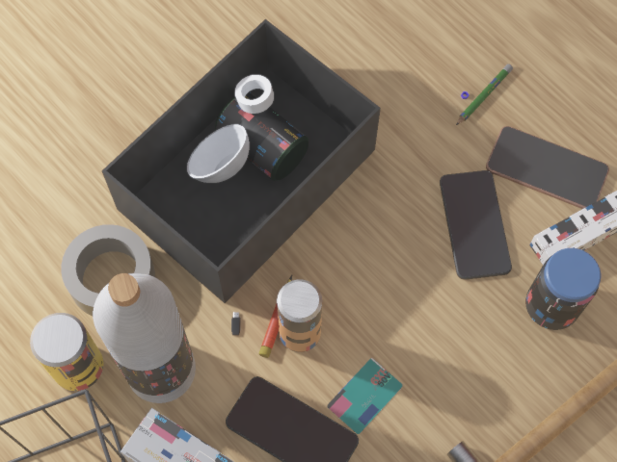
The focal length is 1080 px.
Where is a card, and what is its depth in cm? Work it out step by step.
Location: (364, 396)
Edge pixels: (342, 420), (386, 371)
Size in the image = sqrt((386 - 342)^2 + (420 - 371)^2) = 66 px
Physical size: about 8.3 cm
Depth = focal length * physical size / size in the image = 1080 * 8.3 / 66 = 135.8 cm
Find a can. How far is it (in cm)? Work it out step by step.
Location: (67, 351)
Edge pixels: (46, 368), (89, 335)
Size in the image = sqrt((89 - 46)^2 + (368 - 335)^2) = 54 px
Physical size: about 6.1 cm
Depth = focal length * physical size / size in the image = 1080 * 6.1 / 54 = 122.0 cm
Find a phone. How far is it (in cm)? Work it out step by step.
Location: (474, 225)
Edge pixels: (449, 229), (502, 219)
Size in the image = sqrt((502 - 449)^2 + (229 - 219)^2) = 54 px
Physical size: about 7.3 cm
Depth = focal length * physical size / size in the image = 1080 * 7.3 / 54 = 146.0 cm
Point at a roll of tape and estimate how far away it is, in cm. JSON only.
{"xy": [94, 247], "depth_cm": 140.3}
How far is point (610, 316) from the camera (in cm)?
140.0
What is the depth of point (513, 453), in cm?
130.7
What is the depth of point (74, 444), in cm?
133.4
